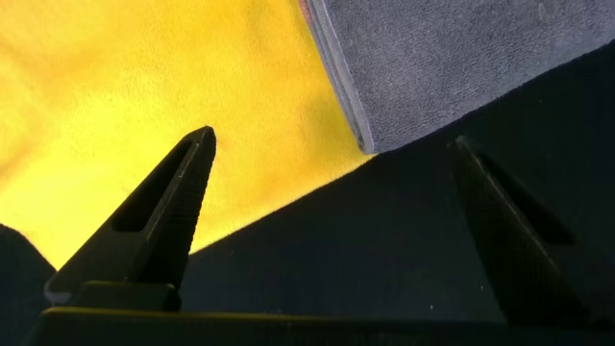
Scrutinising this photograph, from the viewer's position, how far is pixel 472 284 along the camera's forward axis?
24.5 cm

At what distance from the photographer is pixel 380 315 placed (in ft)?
0.866

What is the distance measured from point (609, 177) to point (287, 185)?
21.8 centimetres

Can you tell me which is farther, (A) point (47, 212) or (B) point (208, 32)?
(A) point (47, 212)

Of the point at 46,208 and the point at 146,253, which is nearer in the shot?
the point at 146,253

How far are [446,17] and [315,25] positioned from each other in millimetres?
72

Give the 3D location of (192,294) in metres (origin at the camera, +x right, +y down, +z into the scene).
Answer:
(-0.095, 0.107, 0.270)

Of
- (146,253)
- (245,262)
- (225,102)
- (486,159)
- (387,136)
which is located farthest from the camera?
(245,262)

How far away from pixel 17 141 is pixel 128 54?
113 mm

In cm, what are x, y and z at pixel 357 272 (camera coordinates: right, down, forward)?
(4.5, 8.1, 24.9)

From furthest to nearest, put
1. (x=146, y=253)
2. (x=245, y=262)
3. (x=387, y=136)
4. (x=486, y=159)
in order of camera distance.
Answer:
(x=245, y=262) → (x=387, y=136) → (x=486, y=159) → (x=146, y=253)

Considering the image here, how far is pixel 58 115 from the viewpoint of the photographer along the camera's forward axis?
0.217 m

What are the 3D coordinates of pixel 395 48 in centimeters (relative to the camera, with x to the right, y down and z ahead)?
(5.3, -6.9, 17.4)

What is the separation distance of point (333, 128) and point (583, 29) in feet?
0.476

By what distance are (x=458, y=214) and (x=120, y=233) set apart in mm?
218

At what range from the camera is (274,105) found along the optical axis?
0.206m

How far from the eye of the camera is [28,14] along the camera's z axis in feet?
0.643

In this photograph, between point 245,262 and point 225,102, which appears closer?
point 225,102

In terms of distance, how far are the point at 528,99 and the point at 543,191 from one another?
6.7 cm

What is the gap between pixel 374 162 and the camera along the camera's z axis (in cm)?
21.5

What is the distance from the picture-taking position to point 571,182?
21.0 centimetres

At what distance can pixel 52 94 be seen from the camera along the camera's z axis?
0.212 meters

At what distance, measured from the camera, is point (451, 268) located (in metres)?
0.241
